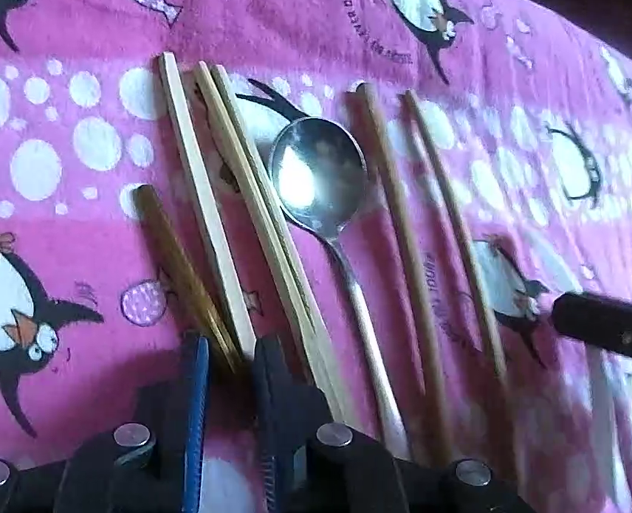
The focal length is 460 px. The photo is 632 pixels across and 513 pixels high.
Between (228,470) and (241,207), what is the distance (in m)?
0.086

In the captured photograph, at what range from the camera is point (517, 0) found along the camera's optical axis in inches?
8.85

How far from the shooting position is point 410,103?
0.201m

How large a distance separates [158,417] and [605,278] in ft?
0.801

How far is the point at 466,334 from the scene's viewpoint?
169 mm

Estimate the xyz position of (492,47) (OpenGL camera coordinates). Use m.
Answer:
(0.099, 0.109, -0.214)

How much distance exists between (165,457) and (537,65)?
10.46 inches

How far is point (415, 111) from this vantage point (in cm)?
20.0

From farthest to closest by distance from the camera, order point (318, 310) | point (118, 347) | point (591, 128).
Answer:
point (591, 128), point (318, 310), point (118, 347)

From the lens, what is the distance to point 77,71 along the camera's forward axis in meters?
0.146

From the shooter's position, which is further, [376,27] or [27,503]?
[376,27]

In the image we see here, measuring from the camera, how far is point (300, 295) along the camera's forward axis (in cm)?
14.2

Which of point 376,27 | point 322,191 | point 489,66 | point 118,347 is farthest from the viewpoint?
point 489,66

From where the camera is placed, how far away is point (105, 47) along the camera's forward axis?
14.9 cm

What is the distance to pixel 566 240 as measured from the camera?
22.0 cm

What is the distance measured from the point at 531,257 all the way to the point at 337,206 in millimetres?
104

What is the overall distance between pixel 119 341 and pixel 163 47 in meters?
0.115

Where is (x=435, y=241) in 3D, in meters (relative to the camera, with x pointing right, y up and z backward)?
(0.049, 0.006, -0.181)

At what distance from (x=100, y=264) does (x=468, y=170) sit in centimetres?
16.4

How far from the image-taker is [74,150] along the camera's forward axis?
138 mm

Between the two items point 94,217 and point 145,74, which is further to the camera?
point 145,74

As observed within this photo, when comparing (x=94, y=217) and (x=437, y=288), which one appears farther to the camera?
(x=437, y=288)

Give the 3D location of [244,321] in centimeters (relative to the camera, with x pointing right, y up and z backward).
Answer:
(-2.1, -1.9, -13.4)
